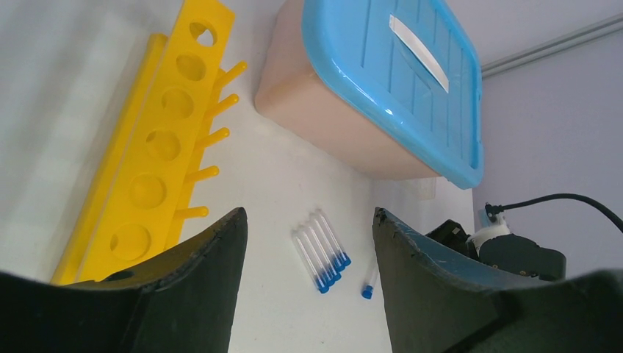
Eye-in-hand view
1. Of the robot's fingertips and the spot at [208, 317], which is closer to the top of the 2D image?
the robot's fingertips
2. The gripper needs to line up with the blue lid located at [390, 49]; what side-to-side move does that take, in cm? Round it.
8 right
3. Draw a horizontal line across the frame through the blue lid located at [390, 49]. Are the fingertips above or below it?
below
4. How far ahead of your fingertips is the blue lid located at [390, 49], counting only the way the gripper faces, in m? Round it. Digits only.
0.22
